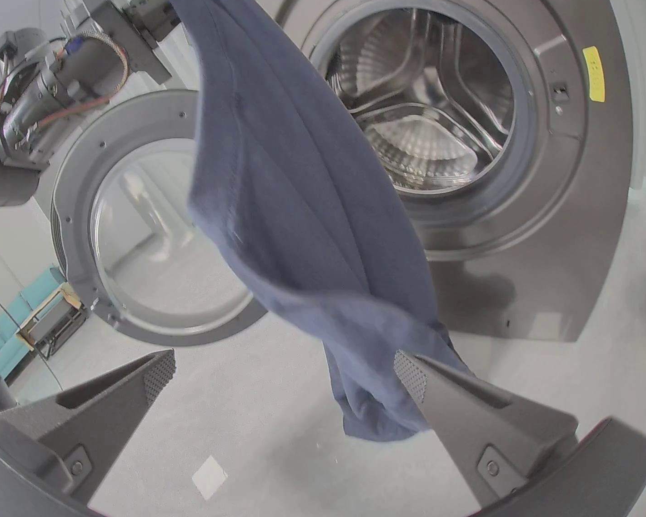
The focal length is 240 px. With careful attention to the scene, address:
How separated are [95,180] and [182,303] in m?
0.253

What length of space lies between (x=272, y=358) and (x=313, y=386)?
0.171 m

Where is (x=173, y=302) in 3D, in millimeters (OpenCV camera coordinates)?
(-258, 84, 362)

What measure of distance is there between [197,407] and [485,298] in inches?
31.19

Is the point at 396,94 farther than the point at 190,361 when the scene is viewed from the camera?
No

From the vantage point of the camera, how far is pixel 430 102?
1.509ft

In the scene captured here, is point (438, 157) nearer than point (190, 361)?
Yes

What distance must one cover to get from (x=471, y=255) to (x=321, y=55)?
0.372 m

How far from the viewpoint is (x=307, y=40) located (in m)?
0.247

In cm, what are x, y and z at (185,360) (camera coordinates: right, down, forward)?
(-51.1, 41.0, 78.0)

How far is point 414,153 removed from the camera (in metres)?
0.566

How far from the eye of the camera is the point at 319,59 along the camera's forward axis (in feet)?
0.844

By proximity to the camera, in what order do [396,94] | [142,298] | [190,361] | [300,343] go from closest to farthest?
1. [142,298]
2. [396,94]
3. [300,343]
4. [190,361]

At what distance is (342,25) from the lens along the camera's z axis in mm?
212

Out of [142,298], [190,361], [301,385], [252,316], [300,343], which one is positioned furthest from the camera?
[190,361]

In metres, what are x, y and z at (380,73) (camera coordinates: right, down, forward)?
(0.155, -0.431, 0.465)

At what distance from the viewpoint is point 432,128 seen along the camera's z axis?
509 millimetres

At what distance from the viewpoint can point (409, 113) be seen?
51.0 centimetres

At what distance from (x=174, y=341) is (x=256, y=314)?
16.1cm

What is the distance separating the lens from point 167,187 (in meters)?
0.293

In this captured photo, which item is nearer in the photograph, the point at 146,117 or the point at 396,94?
the point at 146,117

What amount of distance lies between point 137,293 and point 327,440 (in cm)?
47.4

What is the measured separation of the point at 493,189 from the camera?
10.96 inches
